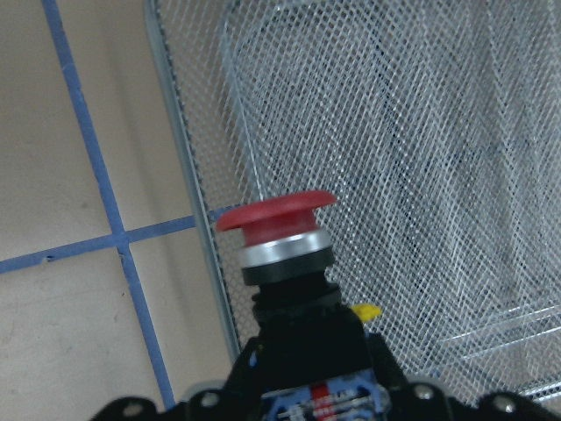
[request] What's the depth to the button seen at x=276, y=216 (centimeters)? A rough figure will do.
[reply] ~14 cm
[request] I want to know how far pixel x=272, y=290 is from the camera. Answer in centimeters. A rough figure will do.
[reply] ~14 cm
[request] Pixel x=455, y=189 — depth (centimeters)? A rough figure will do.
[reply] ~29 cm
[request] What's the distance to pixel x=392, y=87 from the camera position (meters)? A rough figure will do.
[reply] ~0.27 m
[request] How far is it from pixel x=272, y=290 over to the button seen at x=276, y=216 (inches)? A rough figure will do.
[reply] ~1 in
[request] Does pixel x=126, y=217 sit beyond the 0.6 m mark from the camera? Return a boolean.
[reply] false
